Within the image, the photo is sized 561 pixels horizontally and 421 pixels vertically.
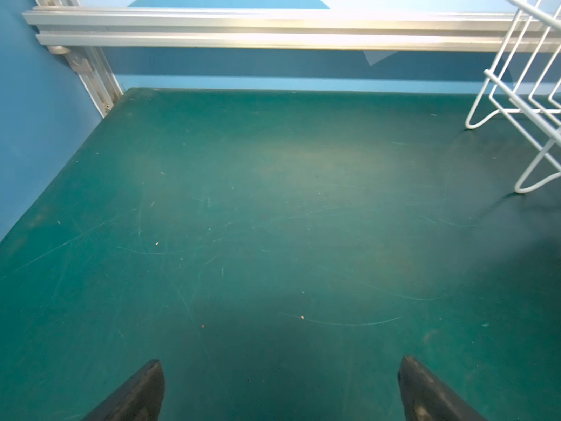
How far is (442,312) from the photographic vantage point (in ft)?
0.538

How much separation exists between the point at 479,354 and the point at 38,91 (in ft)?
1.702

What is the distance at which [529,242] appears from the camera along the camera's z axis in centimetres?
20.2

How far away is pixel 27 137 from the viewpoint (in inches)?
11.26

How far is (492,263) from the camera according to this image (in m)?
0.189

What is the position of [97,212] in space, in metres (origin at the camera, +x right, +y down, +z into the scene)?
(-0.176, 0.002, 0.225)

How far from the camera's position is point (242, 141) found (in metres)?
0.294

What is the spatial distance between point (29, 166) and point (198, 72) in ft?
0.775

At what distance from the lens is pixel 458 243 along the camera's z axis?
201mm

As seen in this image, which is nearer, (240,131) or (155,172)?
(155,172)

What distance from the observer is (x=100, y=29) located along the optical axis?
306 millimetres

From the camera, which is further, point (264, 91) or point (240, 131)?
point (264, 91)

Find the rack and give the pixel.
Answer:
(545, 129)

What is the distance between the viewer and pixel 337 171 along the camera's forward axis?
259 mm

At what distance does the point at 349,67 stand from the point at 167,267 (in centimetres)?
33.6

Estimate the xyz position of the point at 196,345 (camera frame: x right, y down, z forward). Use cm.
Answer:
(-5.6, 8.4, 14.9)

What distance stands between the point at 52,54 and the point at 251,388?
0.448 m

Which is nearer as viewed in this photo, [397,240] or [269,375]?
[269,375]
